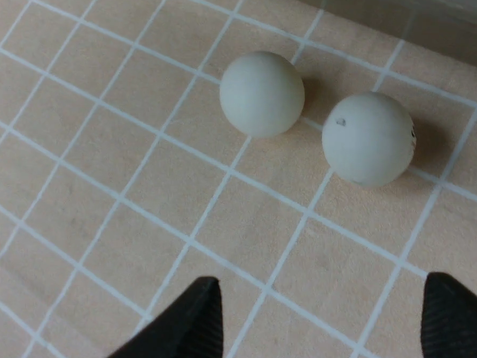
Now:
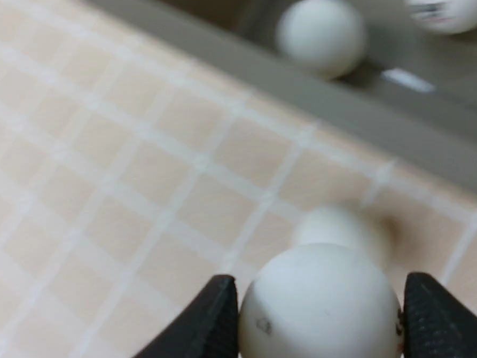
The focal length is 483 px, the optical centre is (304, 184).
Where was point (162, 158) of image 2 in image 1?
[96, 46]
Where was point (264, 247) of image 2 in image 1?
[197, 114]
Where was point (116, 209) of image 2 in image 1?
[53, 96]
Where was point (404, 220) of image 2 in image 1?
[323, 78]
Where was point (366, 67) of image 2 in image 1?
out of view
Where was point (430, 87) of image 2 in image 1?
out of view
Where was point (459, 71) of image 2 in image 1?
out of view
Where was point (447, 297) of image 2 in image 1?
on the gripper
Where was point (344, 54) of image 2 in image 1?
out of view
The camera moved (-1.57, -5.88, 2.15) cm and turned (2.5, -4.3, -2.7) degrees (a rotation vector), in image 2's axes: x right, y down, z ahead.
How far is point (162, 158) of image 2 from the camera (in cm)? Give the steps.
Match in image 1: (96, 46)
Lens distortion: small
Corrected for the turn = (96, 46) rotated by (-2.5, 4.3, 2.7) degrees = (146, 64)
Disparity in y = 64 − 158 = -94 px
Pixels from centre = 64 − 184 = -120 px
Depth = (focal length × move down − pixels from centre × move ahead) / disparity = (483 × (-5.88) − (-120) × 2.15) / (-94) = (-2840.04 − (-258)) / (-94) = -2582.04 / (-94) = 27.5 cm
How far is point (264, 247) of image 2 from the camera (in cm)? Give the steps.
Match in image 1: (197, 114)
Lens distortion: small
Corrected for the turn = (197, 114) rotated by (-2.5, 4.3, 2.7) degrees = (238, 132)
Disparity in y = 132 − 247 = -115 px
Pixels from centre = 132 − 184 = -52 px
Depth = (focal length × move down − pixels from centre × move ahead) / disparity = (483 × (-5.88) − (-52) × 2.15) / (-115) = (-2840.04 − (-111.8)) / (-115) = -2728.24 / (-115) = 23.7 cm
